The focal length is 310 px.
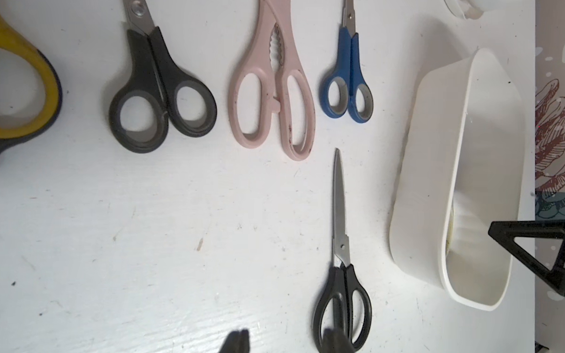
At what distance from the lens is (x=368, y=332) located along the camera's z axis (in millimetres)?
298

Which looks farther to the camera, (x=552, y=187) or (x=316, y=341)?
(x=552, y=187)

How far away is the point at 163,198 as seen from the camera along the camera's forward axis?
0.645ft

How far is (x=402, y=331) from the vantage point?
0.351m

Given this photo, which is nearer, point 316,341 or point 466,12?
point 316,341

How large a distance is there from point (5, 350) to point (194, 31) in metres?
0.190

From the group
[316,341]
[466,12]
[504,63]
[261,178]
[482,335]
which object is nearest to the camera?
[261,178]

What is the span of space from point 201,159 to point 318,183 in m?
0.106

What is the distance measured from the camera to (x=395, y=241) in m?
0.321

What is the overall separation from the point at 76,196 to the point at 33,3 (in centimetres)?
9.3

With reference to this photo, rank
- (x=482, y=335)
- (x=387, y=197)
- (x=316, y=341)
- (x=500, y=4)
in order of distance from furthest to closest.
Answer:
(x=482, y=335) > (x=500, y=4) > (x=387, y=197) > (x=316, y=341)

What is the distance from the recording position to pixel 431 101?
32.9 centimetres

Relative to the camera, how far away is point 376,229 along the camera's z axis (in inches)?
12.61

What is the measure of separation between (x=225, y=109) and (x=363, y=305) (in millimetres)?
219

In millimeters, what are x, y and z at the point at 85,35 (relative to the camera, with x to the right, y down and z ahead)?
(-107, -72, 170)

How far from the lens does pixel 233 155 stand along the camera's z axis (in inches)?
8.81

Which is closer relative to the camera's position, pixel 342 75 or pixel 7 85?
pixel 7 85

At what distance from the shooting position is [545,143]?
2.139 feet

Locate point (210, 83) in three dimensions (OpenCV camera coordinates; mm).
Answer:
(-49, -59, 212)

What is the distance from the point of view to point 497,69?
1.114 ft

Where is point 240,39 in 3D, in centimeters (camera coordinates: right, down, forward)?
(-3.0, -9.3, 22.5)

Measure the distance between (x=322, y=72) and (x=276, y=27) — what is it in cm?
5.8

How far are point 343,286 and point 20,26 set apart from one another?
272 millimetres
